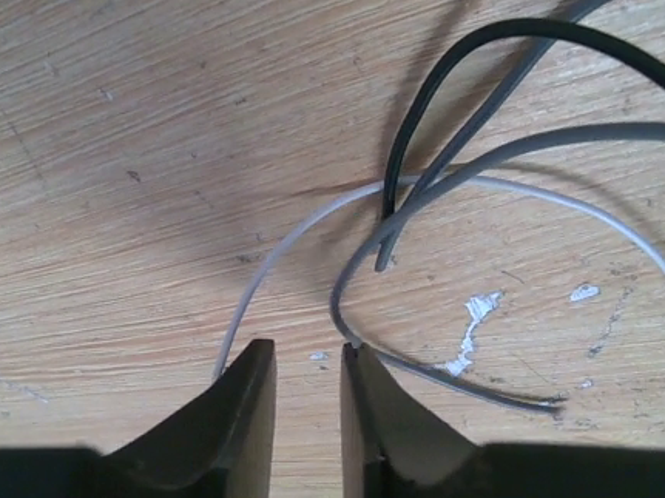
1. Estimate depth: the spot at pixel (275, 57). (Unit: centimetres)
11.1 cm
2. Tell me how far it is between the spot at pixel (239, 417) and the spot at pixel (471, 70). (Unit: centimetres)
7.1 cm
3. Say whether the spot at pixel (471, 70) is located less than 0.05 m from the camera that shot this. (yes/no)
no
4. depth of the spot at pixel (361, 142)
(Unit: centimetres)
12.3 cm
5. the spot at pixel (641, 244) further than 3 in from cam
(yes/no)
yes
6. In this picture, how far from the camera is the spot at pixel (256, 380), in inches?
4.6 in
